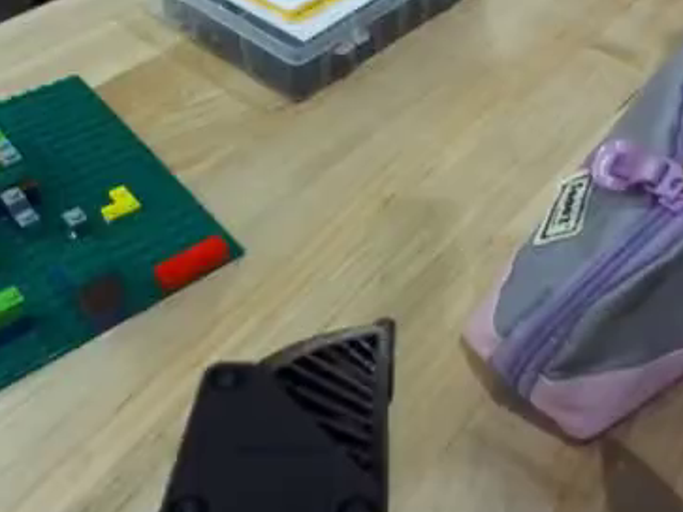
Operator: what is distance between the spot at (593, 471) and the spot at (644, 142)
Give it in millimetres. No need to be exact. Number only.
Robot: 126
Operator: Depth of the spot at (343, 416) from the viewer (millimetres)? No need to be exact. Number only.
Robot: 157
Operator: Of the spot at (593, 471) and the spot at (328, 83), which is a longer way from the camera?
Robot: spot at (328, 83)
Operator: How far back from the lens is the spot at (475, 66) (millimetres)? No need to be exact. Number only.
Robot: 422
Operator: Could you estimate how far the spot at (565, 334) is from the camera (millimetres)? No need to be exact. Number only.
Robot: 239
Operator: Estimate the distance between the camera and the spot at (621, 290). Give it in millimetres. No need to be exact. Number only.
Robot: 228
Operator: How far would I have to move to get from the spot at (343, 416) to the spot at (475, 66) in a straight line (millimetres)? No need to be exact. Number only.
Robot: 318
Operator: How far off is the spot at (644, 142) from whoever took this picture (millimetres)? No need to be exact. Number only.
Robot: 241
